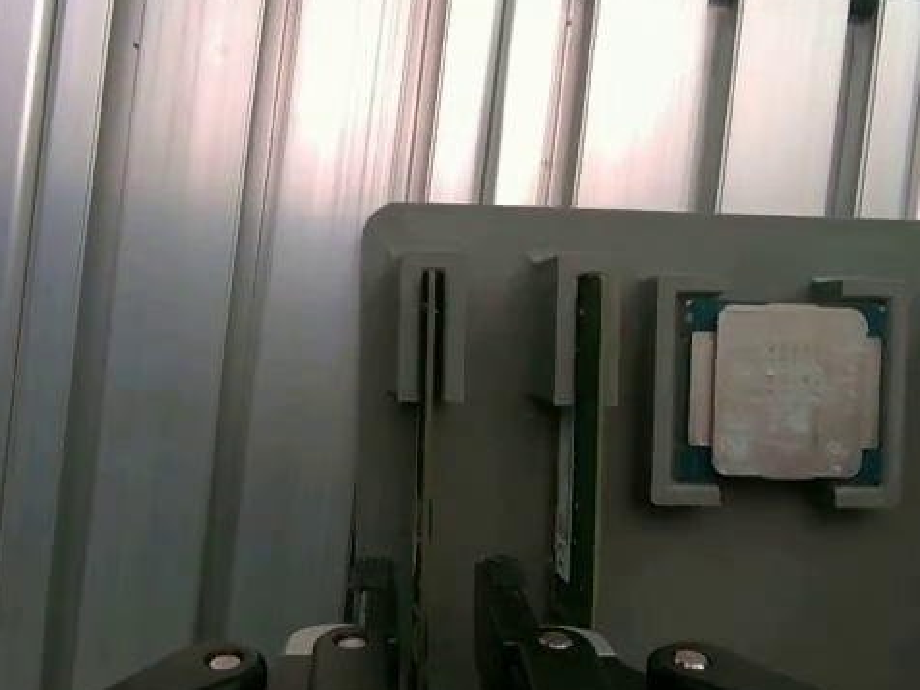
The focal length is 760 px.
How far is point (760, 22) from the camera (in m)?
0.208
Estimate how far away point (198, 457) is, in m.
0.203
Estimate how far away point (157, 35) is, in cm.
20.3
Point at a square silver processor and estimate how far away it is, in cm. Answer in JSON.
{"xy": [795, 368], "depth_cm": 18.7}
